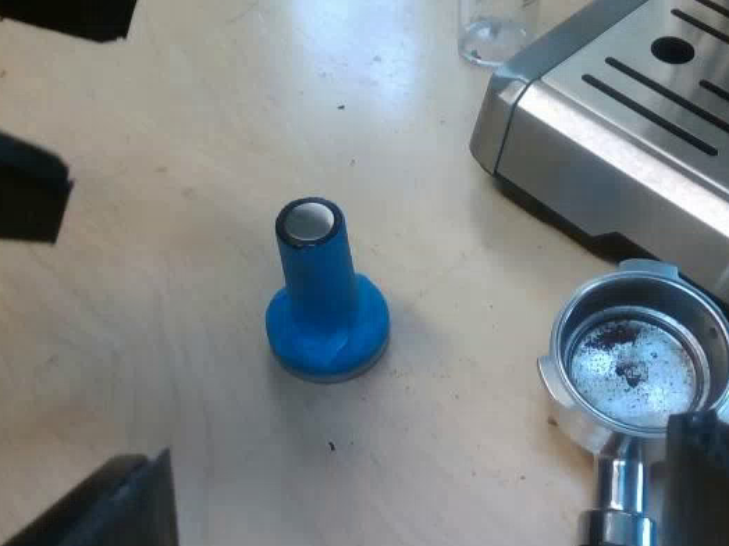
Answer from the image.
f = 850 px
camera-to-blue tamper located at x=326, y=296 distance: 31.8 centimeters
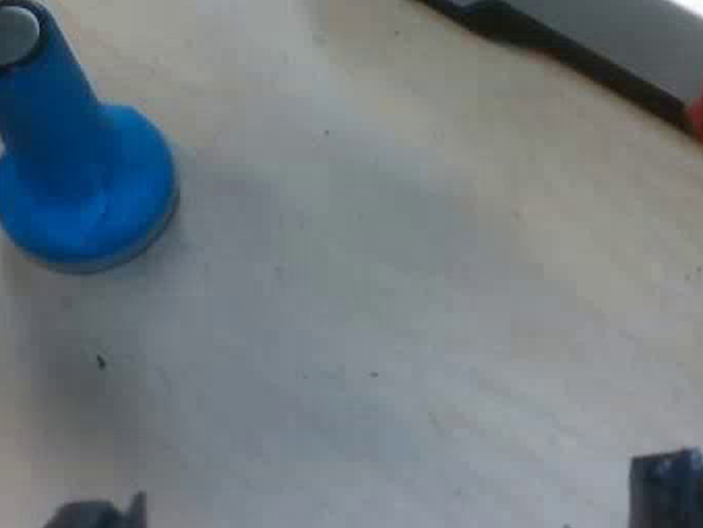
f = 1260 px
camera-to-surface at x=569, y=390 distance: 31.8 centimeters
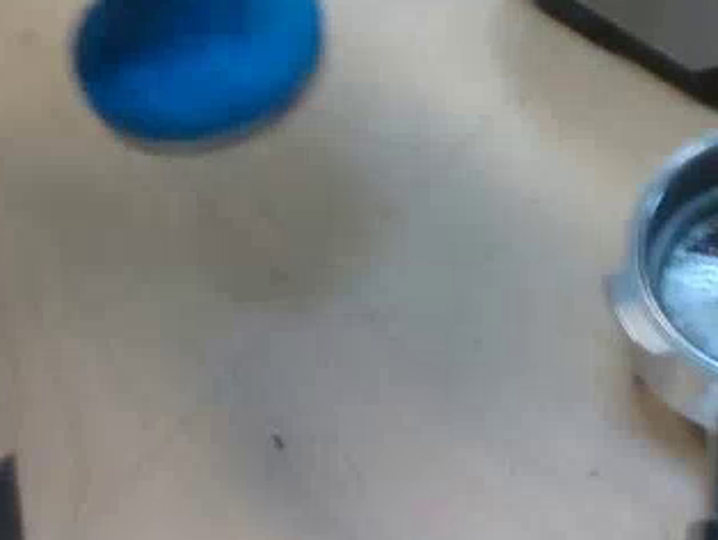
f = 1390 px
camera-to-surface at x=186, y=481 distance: 32.5 centimeters
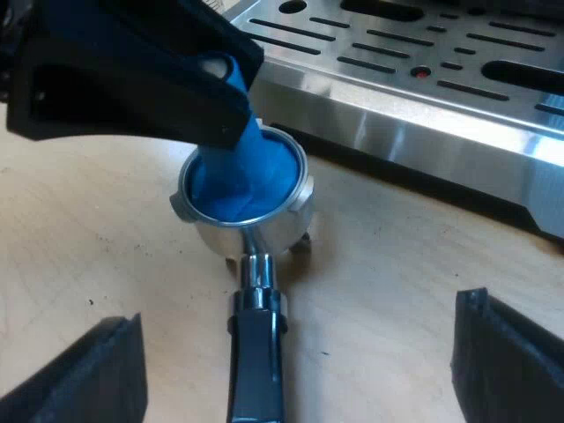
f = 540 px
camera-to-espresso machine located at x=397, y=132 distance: 27.4 centimeters
